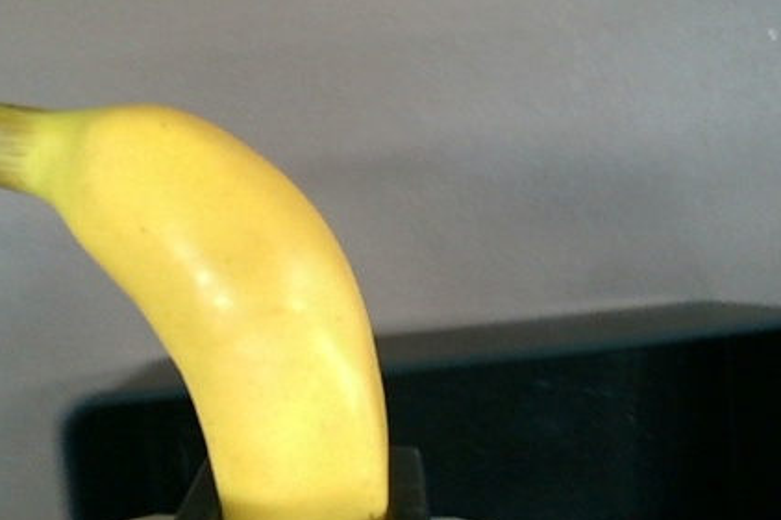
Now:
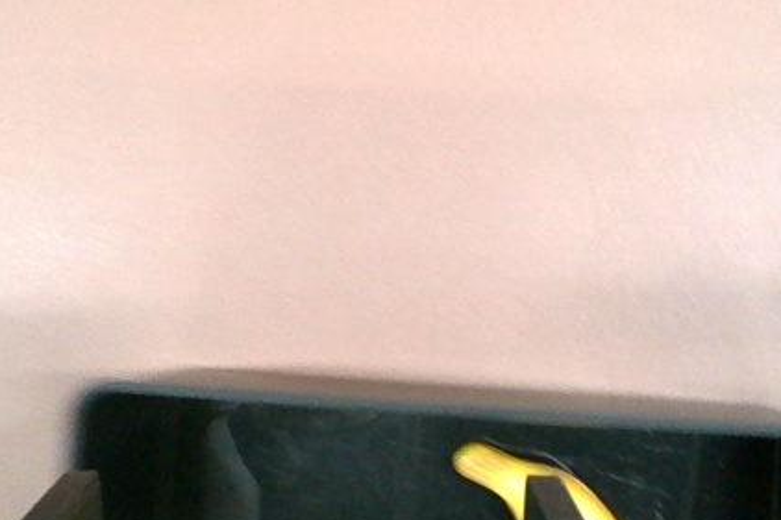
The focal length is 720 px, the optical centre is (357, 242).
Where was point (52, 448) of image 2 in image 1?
[29, 469]
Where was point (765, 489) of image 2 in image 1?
[721, 376]
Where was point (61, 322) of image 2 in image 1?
[14, 339]
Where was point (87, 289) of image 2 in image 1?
[36, 300]
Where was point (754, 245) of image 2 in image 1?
[686, 152]
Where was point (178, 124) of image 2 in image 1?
hidden
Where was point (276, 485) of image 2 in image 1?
hidden
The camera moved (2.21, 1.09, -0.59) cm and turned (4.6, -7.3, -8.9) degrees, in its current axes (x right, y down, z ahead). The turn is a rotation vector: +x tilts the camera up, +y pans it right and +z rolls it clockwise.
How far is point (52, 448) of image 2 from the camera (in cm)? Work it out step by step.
In image 1: (29, 469)
Lens distortion: small
With the camera's turn undone = (29, 469) rotated by (-4.6, 7.3, 8.9) degrees = (93, 475)
Disparity in x = 93 − 52 = 41 px
Pixels from centre = 93 − 357 = -264 px
Depth = (focal length × move right − pixels from centre × move ahead) ÷ disparity = (720 × 2.21 − (-264) × (-0.59)) ÷ 41 = (1591.2 − 155.76) ÷ 41 = 1435.44 ÷ 41 = 35.0 cm
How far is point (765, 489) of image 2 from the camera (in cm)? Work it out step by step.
In image 1: (721, 376)
Lens distortion: small
With the camera's turn undone = (721, 376) rotated by (-4.6, 7.3, 8.9) degrees = (821, 518)
Disparity in x = 821 − 765 = 56 px
Pixels from centre = 821 − 357 = 464 px
Depth = (focal length × move right − pixels from centre × move ahead) ÷ disparity = (720 × 2.21 − 464 × (-0.59)) ÷ 56 = (1591.2 − (-273.76)) ÷ 56 = 1864.96 ÷ 56 = 33.3 cm
